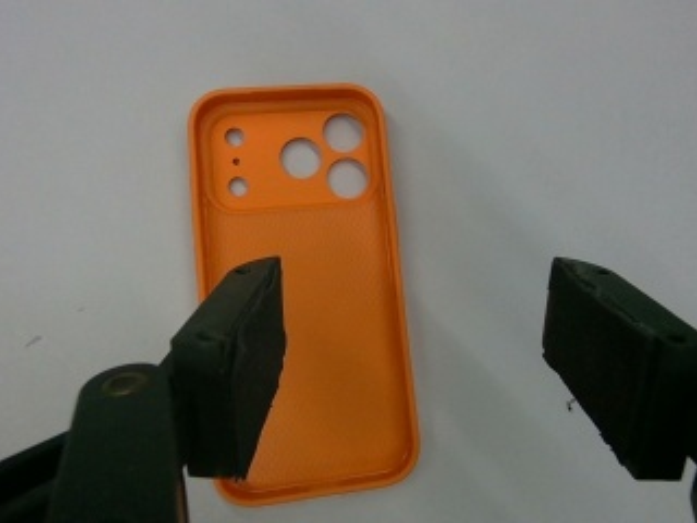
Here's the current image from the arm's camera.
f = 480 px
Q1. How far does the camera sit from the case at pixel x=292, y=219? Use m.
A1. 0.189

Q2. Along the viewing direction, how far away is the surface at x=456, y=258? Use m.
A2. 0.193

Q3. What's the z-distance of the surface at x=27, y=301 from the camera? Use m.
A3. 0.181

Q4. How far is the case at pixel x=292, y=219 from the surface at x=406, y=70? Use m.
A4. 0.082

Q5. Please tell me the depth of the surface at x=170, y=70 as seen from the camera. Use m.
A5. 0.197

